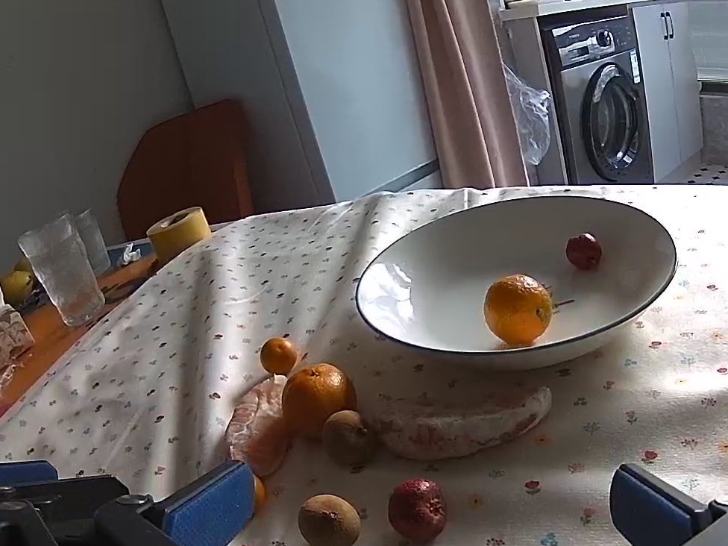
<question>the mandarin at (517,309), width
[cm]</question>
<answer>It's about 4.1 cm across.</answer>
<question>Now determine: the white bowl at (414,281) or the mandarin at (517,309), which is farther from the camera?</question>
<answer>It would be the white bowl.</answer>
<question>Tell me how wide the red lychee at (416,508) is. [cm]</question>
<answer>My estimate is 2.4 cm.</answer>
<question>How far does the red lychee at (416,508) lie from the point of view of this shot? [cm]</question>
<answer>I'd estimate 22.0 cm.</answer>
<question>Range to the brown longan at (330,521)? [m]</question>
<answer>The depth is 0.222 m.</answer>
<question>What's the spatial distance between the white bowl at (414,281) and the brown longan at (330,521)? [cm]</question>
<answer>About 20.7 cm, straight-line.</answer>
